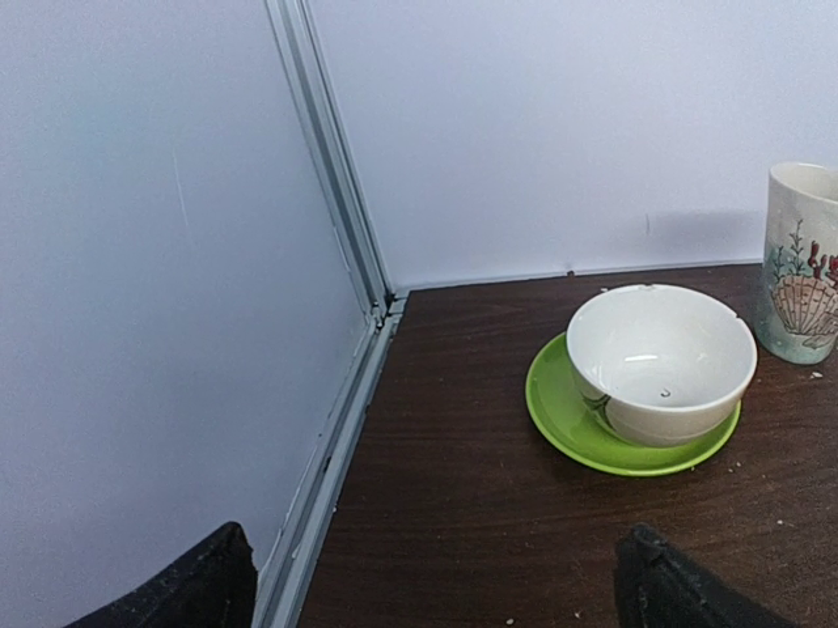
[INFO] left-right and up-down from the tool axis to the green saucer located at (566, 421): 84 mm to the right, then 80 mm down
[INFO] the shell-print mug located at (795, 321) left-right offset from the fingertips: 267 mm to the right
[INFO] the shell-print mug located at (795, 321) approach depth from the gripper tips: 168 mm
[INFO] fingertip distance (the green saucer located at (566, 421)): 196 mm
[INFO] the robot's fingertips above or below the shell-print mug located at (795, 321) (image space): below
